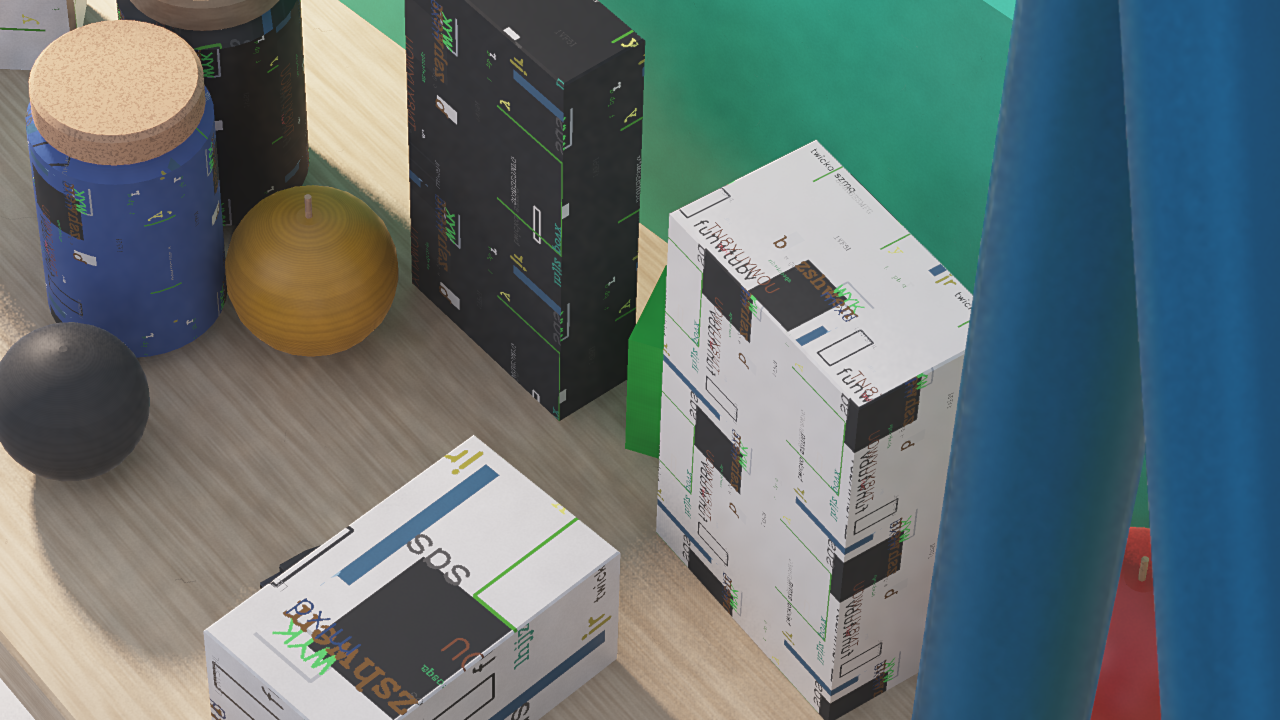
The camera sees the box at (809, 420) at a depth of 4.3 ft.
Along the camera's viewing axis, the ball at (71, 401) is 4.7 ft out.
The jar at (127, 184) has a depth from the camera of 4.7 ft.
